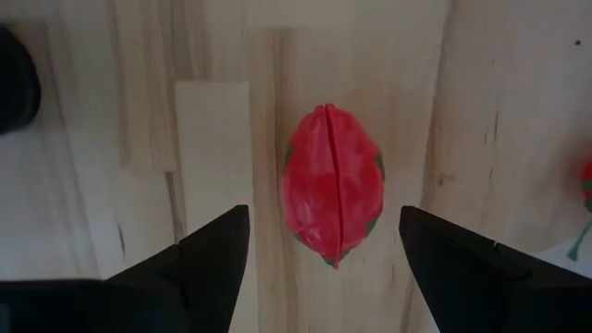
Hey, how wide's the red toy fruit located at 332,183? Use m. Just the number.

0.047

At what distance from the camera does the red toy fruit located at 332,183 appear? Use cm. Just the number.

11.5

